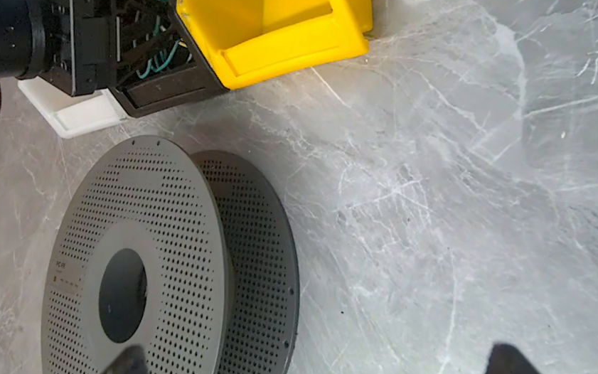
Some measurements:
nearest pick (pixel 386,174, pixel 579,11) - Pixel 579,11.
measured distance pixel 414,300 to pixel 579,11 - 0.170 meters.
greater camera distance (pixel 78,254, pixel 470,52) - Pixel 78,254.
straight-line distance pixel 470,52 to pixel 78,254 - 0.307 meters.
